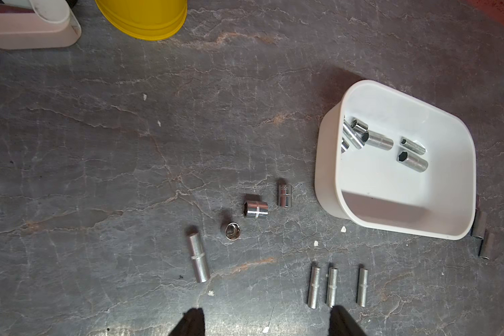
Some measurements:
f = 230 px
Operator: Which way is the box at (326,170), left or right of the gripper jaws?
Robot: right
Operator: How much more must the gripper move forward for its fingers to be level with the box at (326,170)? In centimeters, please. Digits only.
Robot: 18.9
